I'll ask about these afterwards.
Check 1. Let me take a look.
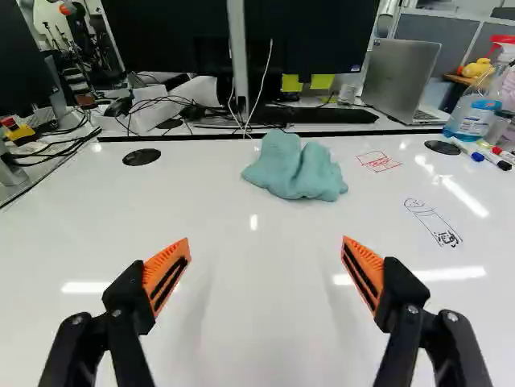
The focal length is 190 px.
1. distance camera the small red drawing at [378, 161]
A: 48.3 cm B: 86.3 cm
A
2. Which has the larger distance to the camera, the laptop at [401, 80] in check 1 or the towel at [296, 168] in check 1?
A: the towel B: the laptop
B
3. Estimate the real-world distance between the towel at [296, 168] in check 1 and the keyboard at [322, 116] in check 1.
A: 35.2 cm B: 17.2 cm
A
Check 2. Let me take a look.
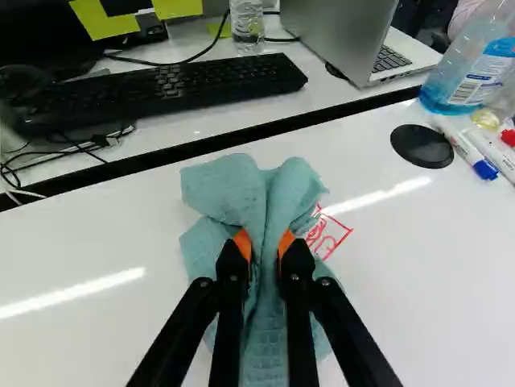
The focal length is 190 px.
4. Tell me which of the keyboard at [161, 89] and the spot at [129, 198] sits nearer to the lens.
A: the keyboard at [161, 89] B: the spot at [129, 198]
B
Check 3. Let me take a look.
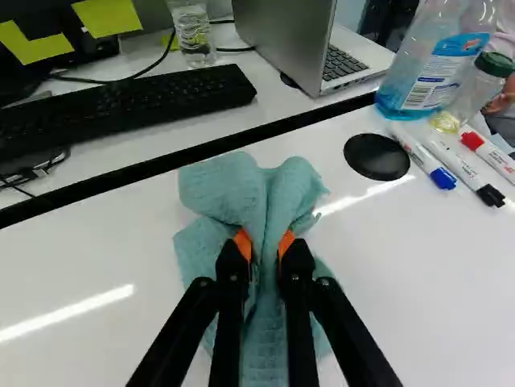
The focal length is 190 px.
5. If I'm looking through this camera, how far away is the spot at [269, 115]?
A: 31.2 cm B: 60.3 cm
A
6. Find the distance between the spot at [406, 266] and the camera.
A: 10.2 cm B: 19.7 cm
B
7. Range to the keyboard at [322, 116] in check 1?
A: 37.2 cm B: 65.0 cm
B
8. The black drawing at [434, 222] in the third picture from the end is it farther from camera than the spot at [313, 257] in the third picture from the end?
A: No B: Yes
B
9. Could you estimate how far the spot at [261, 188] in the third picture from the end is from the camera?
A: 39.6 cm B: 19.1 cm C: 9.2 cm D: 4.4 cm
A
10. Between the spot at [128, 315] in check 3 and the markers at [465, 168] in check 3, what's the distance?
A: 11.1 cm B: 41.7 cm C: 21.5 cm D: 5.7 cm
B
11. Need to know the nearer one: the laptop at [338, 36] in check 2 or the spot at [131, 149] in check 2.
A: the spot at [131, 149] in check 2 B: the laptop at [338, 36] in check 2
A
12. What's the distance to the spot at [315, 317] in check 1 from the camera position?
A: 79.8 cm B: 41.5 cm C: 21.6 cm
C
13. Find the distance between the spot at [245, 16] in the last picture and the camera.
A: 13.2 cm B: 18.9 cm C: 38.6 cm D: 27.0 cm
C
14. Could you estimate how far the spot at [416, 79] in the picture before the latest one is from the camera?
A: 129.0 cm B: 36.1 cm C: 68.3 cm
B
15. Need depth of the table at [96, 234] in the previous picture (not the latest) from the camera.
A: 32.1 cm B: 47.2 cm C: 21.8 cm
C
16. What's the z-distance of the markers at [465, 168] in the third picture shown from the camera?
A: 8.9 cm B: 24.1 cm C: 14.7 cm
B
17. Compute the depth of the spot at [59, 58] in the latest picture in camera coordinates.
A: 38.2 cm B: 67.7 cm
A
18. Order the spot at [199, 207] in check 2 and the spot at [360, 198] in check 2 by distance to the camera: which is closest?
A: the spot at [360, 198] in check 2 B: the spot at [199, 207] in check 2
B
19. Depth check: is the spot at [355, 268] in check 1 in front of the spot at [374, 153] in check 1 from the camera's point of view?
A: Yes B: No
A
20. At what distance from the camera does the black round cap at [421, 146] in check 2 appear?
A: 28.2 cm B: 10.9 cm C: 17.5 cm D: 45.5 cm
A
